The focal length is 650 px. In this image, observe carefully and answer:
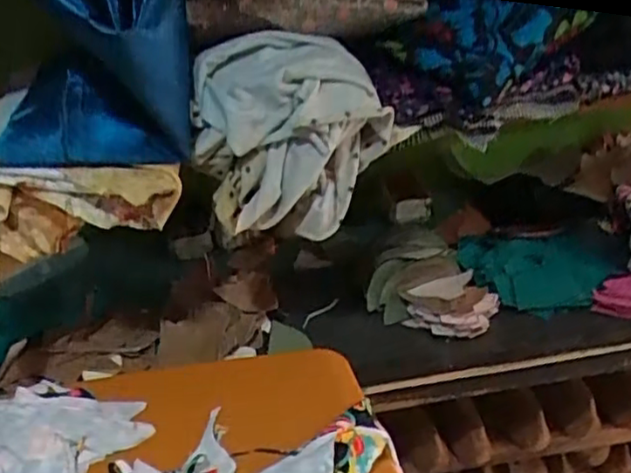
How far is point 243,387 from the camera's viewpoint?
686 millimetres

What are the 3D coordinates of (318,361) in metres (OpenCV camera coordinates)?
(0.004, 0.137, 0.713)

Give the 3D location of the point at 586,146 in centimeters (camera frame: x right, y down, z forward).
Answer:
(45.0, -15.1, 110.8)

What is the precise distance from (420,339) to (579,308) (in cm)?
19.2

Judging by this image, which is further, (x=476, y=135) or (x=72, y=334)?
(x=72, y=334)

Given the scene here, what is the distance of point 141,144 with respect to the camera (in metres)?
0.601

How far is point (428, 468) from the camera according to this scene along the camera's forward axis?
85.7 cm

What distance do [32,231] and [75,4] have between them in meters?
0.212

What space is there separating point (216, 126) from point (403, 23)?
0.750 feet

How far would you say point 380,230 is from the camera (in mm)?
1000

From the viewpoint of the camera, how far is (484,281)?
799mm

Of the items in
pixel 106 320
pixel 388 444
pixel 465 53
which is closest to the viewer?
pixel 388 444

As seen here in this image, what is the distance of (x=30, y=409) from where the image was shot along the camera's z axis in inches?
21.62

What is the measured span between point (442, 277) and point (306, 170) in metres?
0.275

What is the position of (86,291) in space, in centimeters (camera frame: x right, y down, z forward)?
(-30.2, 7.3, 84.6)

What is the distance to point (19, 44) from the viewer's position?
69.7 centimetres

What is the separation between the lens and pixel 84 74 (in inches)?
25.25

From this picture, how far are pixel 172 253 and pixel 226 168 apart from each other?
36.2cm

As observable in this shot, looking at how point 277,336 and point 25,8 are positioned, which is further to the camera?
point 277,336

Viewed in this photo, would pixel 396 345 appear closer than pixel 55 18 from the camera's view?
No

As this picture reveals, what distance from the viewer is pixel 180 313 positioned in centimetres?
80.1

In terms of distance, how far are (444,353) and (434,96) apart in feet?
0.928

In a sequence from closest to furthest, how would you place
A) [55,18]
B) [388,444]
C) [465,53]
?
[388,444] → [55,18] → [465,53]
